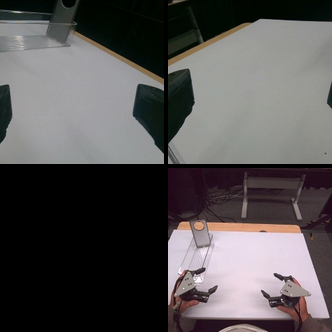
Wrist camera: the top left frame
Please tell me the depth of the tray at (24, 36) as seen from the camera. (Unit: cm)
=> Approx. 36.1 cm.
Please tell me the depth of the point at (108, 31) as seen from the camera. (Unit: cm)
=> Approx. 160.0 cm.
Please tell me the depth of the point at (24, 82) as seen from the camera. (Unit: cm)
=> Approx. 27.4 cm.
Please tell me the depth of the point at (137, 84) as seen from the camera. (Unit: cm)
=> Approx. 39.7 cm.
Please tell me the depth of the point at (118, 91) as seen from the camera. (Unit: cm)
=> Approx. 34.1 cm.
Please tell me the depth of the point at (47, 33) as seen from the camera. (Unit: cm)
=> Approx. 40.1 cm.
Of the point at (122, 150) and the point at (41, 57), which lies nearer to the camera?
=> The point at (122, 150).
